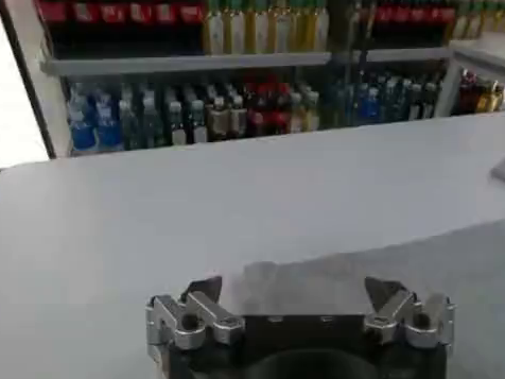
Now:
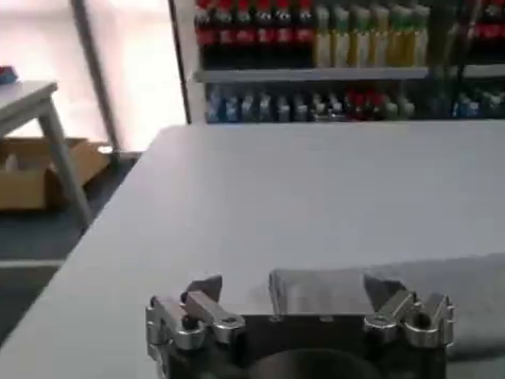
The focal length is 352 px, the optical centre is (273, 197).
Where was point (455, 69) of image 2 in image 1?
[357, 54]
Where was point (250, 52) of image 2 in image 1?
[120, 36]
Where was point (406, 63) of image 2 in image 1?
[307, 47]
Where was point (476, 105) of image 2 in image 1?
[376, 91]
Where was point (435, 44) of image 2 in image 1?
[334, 27]
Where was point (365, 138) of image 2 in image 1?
[335, 158]
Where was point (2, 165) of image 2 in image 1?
out of view
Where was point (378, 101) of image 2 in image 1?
[282, 91]
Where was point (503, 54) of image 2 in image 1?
[395, 38]
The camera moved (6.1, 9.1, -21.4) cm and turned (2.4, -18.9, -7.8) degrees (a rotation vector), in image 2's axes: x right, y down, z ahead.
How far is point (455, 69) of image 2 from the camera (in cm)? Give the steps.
Match in image 1: (357, 54)
Lens distortion: small
With the camera's turn undone = (357, 54) rotated by (-2.4, 18.9, 7.8) degrees = (515, 73)
Disparity in x = 515 - 455 = 60 px
Pixels from centre = 515 - 273 = 242 px
Depth = (focal length * move right - pixels from centre * move ahead) / disparity = (352 * 6.1 - 242 * (-21.4)) / 60 = (2147.2 - (-5178.8)) / 60 = 7326 / 60 = 122.1 cm
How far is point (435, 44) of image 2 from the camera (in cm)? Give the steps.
Match in image 1: (334, 27)
Lens distortion: small
With the camera's turn undone = (334, 27) rotated by (-2.4, 18.9, 7.8) degrees = (489, 43)
Disparity in x = 489 - 435 = 54 px
Pixels from centre = 489 - 273 = 216 px
Depth = (focal length * move right - pixels from centre * move ahead) / disparity = (352 * 6.1 - 216 * (-21.4)) / 54 = (2147.2 - (-4622.4)) / 54 = 6769.6 / 54 = 125.4 cm
